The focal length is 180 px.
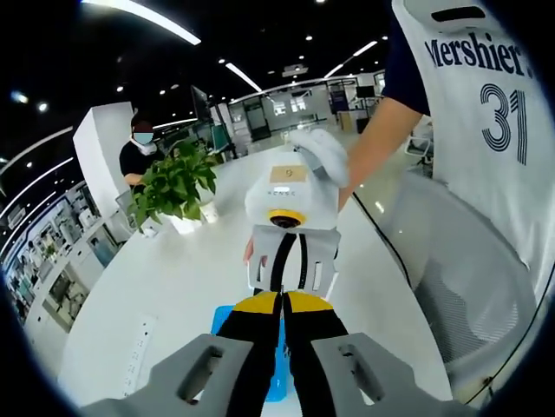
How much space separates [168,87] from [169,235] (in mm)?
3962

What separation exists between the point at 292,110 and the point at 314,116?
69.9 centimetres

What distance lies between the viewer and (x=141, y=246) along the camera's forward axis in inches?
26.68

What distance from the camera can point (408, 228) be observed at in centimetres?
33.0

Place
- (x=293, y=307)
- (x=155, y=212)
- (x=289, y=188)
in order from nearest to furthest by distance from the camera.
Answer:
1. (x=293, y=307)
2. (x=289, y=188)
3. (x=155, y=212)

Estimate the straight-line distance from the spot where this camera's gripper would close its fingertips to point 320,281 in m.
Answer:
0.050

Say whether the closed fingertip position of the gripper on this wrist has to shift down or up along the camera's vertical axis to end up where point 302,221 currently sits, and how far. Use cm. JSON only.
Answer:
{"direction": "up", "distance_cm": 5.0}

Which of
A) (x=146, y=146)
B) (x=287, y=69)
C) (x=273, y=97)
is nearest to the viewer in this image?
(x=146, y=146)

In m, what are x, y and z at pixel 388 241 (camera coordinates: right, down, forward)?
(0.256, 0.074, 0.372)

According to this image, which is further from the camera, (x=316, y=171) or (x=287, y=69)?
(x=287, y=69)

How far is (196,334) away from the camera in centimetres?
27.8

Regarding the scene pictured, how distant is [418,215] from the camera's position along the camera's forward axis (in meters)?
0.306

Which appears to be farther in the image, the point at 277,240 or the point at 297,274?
the point at 297,274

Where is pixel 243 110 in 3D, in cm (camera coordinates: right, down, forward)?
(-113.7, -304.8, 498.8)

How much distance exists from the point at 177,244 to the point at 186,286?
0.823 feet

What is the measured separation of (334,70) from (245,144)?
376.0 cm

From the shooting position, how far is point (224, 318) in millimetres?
273

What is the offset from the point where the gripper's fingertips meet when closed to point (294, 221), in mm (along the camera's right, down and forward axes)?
(7, -50, 14)

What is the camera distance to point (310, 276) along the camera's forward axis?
0.156m

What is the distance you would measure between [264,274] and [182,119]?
5.356m

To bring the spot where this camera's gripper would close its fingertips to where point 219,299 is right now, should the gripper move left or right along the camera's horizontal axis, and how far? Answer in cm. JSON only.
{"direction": "left", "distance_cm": 13.7}

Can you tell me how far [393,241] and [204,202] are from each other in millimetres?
637

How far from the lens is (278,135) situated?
5.353 metres

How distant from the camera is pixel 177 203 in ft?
1.775

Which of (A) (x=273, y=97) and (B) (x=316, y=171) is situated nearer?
(B) (x=316, y=171)

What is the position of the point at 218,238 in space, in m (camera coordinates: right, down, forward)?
(-0.205, 0.095, 0.576)

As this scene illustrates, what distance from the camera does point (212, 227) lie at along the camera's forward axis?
65.5 cm
